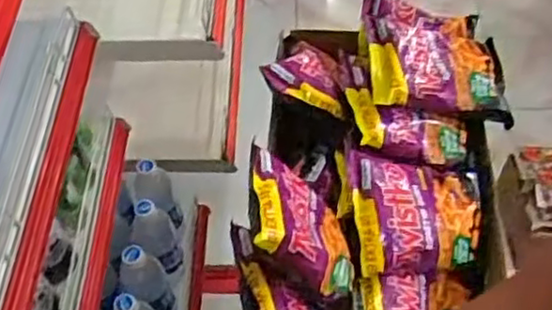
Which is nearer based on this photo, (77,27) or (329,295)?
(329,295)

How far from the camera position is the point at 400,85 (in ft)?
2.77

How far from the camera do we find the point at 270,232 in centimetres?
66.7

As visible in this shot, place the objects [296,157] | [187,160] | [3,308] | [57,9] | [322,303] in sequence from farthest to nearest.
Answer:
[187,160], [57,9], [296,157], [322,303], [3,308]

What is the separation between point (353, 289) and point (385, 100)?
23.9 cm

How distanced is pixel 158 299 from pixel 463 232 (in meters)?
0.47

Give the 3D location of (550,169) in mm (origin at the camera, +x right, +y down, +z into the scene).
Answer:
(634, 33, 1572)

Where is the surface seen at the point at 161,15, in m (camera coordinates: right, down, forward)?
(-0.190, -0.231, 1.107)

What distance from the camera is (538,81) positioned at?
2.10 metres

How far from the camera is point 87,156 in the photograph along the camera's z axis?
0.94 m

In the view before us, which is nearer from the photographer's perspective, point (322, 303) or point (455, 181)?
point (322, 303)

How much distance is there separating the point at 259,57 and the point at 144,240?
1.28 m

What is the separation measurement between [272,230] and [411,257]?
212 mm

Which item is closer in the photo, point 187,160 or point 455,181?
point 455,181

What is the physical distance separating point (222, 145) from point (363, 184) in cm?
50.4

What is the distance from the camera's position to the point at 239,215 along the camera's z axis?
132.5 centimetres

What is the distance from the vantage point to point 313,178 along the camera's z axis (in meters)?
0.87

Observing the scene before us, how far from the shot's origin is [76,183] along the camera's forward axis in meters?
0.91

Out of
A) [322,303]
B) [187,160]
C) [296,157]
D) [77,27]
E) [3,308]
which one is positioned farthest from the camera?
[187,160]

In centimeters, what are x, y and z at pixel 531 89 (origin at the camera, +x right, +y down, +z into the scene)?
(78.8, -20.1, 209.5)

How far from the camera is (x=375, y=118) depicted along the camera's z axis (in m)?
0.86

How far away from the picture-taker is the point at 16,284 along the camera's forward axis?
68.0 centimetres

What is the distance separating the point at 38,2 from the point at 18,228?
530mm
